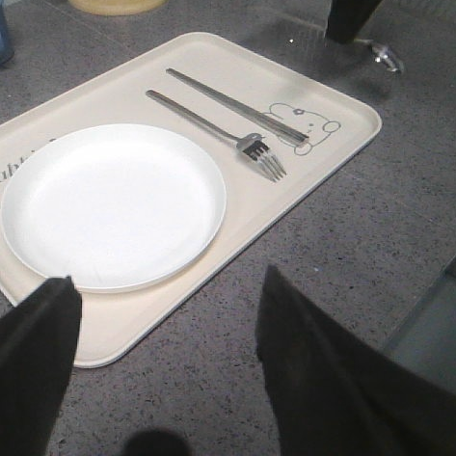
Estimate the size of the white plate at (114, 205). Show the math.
Actual size ~ 18.1 cm
Edges: (2, 208), (225, 208)
Size in the image = 225 - 2 = 223 px
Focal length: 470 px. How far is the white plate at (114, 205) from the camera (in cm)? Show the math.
Depth = focal length * actual size / size in the image = 470 * 18.1 / 223 = 38.1 cm
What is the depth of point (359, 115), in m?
0.479
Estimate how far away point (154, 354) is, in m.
0.318
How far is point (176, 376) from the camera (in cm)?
30.7
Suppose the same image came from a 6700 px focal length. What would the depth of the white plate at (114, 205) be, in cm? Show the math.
Depth = focal length * actual size / size in the image = 6700 * 18.1 / 223 = 543.8 cm
